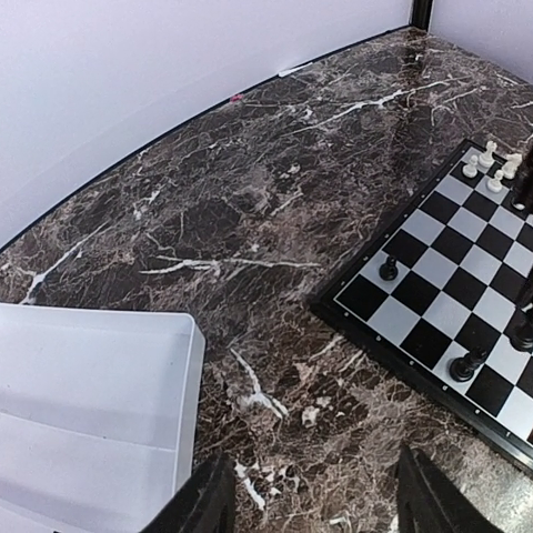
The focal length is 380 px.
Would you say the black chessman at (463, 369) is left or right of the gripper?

right

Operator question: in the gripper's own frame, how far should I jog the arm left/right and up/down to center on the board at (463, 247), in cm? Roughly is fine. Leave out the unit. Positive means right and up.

(+14, -3)

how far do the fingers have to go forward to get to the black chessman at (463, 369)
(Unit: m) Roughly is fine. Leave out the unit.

0.14

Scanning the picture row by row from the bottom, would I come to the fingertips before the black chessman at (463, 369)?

yes

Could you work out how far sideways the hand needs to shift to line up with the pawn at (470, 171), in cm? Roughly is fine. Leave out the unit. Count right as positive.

+17

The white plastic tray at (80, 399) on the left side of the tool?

yes

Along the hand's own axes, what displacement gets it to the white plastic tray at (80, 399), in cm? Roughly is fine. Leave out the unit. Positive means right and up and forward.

(-20, -13, +14)

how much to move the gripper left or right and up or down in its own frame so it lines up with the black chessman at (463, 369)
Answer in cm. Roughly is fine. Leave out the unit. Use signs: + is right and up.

(+11, -8)

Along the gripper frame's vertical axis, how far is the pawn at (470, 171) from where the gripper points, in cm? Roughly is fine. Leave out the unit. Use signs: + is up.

+3

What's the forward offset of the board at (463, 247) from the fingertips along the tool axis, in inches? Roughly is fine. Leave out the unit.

10

